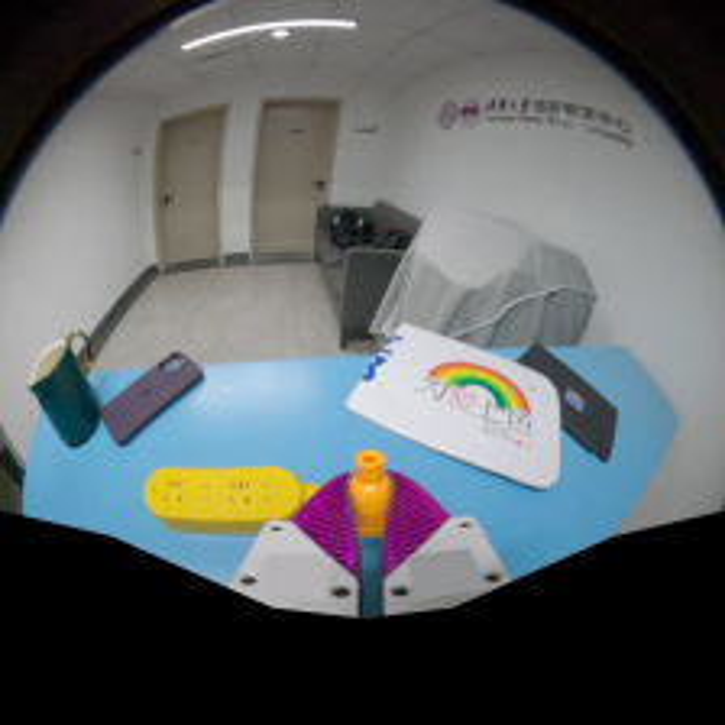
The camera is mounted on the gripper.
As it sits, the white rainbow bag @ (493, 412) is 19mm tall.
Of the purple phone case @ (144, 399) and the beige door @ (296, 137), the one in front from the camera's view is the purple phone case.
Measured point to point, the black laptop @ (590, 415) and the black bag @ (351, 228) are 2384mm apart.
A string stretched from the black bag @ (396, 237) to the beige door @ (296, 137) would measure 1974mm.
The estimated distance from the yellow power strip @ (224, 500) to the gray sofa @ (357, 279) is 1529mm.
